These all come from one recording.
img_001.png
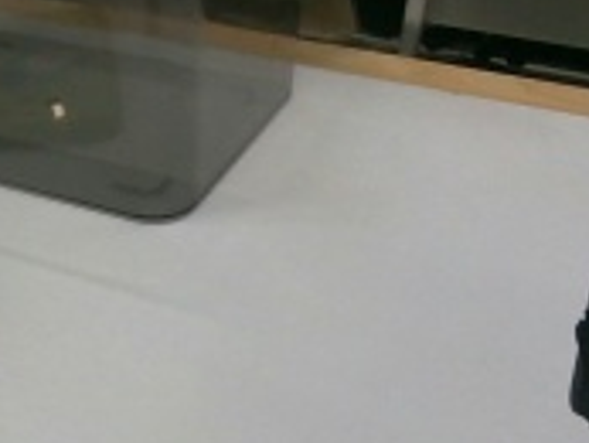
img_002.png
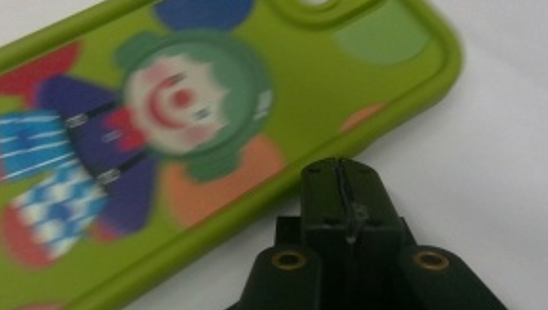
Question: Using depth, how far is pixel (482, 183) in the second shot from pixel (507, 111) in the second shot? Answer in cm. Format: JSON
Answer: {"result_cm": 2.7}

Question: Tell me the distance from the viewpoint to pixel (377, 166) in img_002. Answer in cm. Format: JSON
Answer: {"result_cm": 11.1}

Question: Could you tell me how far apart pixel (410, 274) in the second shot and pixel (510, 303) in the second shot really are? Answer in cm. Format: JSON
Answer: {"result_cm": 5.7}

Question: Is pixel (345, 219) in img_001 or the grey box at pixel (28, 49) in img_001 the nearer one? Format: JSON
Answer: {"result": "grey box at pixel (28, 49) in img_001"}

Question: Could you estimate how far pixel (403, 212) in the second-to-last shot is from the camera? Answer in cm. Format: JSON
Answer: {"result_cm": 32.5}

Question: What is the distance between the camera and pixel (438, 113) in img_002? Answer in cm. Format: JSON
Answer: {"result_cm": 12.5}

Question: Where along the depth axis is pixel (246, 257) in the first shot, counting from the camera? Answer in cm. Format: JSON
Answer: {"result_cm": 28.8}

